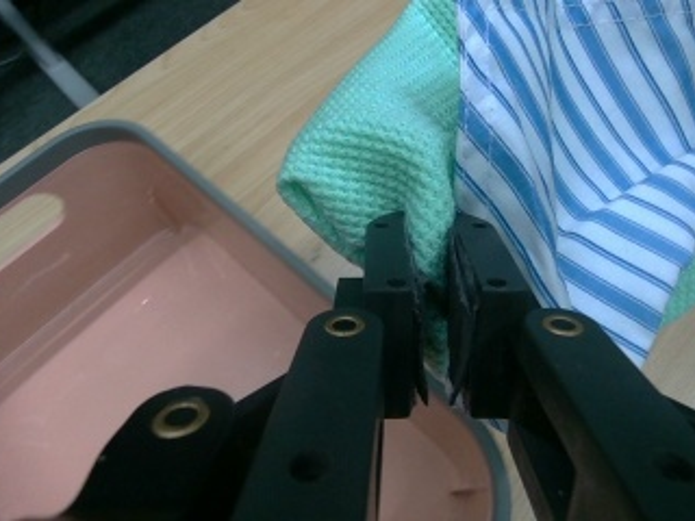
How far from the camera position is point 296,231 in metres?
0.307

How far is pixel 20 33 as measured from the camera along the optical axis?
1428mm

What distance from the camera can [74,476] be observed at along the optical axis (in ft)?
0.841

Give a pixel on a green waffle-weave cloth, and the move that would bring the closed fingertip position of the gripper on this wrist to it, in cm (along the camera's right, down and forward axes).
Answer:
(389,142), offset (-1.2, -2.7, -1.2)

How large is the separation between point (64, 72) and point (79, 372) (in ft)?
5.049

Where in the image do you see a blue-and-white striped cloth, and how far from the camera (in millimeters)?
(630, 120), 116 millimeters

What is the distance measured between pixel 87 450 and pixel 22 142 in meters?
1.476

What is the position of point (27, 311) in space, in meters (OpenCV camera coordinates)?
(-0.181, 0.029, 0.285)

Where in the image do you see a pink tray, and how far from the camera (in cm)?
(96,326), 29.5 cm

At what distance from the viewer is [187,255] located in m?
0.308

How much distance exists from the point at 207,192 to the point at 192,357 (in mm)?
105

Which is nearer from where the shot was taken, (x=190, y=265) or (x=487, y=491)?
(x=487, y=491)

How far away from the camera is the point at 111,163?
0.268m

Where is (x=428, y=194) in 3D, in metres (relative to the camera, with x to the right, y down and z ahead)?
(0.017, -0.014, 0.096)

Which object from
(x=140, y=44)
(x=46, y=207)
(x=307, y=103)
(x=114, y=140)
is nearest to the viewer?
(x=114, y=140)

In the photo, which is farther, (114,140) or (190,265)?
(190,265)

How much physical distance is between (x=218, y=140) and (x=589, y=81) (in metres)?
0.291

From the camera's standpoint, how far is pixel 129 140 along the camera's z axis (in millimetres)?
254

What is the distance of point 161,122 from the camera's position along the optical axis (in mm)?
376

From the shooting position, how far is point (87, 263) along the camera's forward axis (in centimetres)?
29.4
